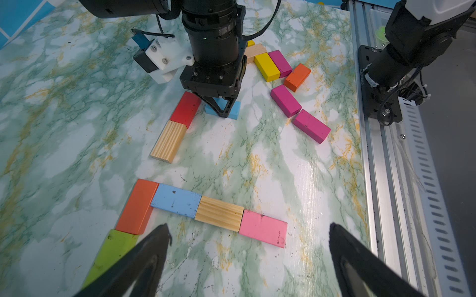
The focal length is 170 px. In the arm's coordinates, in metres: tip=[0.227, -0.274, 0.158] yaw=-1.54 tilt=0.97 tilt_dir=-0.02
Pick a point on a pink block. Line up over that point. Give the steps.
Pink block: at (260, 227)
Where the gripper would land: (238, 235)
Offset right in the picture ~ 0.028 m
Offset up in the picture ~ 0.008 m
Picture right, in the arm's axes = (cos(yaw), sin(yaw)) = (cos(-1.54), sin(-1.54)) = (0.031, -1.000)
Picture up, in the arm's axes = (-sin(yaw), cos(yaw)) = (1.000, 0.031)
Move = offset right * picture right + offset up * picture up = 0.028 * (0.031, -1.000) + 0.008 * (1.000, 0.031) = (0.009, -0.028) m
Goal = tip + move = (0.227, -0.274) + (0.009, -0.028) = (0.236, -0.302) m
Length of the move = sqrt(0.009**2 + (-0.028)**2) = 0.029 m
Lined up to begin with (within 0.02 m)? 0.029 >= 0.02, so no
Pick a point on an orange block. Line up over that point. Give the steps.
Orange block: at (137, 209)
Where the gripper would land: (238, 235)
Offset right in the picture ~ -0.128 m
Offset up in the picture ~ 0.026 m
Picture right, in the arm's axes = (cos(yaw), sin(yaw)) = (cos(-1.54), sin(-1.54)) = (0.031, -1.000)
Picture up, in the arm's axes = (-sin(yaw), cos(yaw)) = (1.000, 0.031)
Move = offset right * picture right + offset up * picture up = -0.128 * (0.031, -1.000) + 0.026 * (1.000, 0.031) = (0.022, 0.129) m
Goal = tip + move = (0.227, -0.274) + (0.022, 0.129) = (0.249, -0.145) m
Length of the move = sqrt(0.022**2 + 0.129**2) = 0.131 m
Lined up to begin with (within 0.02 m)? 0.131 >= 0.02, so no
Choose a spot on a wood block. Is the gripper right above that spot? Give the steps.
Wood block: at (217, 212)
Where the gripper would land: (238, 235)
Offset right in the picture ~ -0.028 m
Offset up in the picture ~ 0.024 m
Picture right, in the arm's axes = (cos(yaw), sin(yaw)) = (cos(-1.54), sin(-1.54)) = (0.031, -1.000)
Picture up, in the arm's axes = (-sin(yaw), cos(yaw)) = (1.000, 0.031)
Move = offset right * picture right + offset up * picture up = -0.028 * (0.031, -1.000) + 0.024 * (1.000, 0.031) = (0.023, 0.029) m
Goal = tip + move = (0.227, -0.274) + (0.023, 0.029) = (0.250, -0.245) m
Length of the move = sqrt(0.023**2 + 0.029**2) = 0.037 m
Lined up (within 0.02 m)? 0.037 >= 0.02, so no
